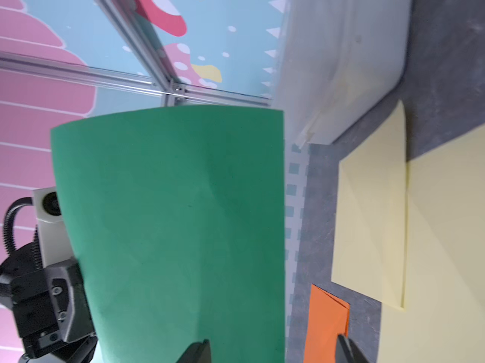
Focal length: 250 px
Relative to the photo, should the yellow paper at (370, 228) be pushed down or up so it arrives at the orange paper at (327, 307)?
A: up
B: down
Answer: B
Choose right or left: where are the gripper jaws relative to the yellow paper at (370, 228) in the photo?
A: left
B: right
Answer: A
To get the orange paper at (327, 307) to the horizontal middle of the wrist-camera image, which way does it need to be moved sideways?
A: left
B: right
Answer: A
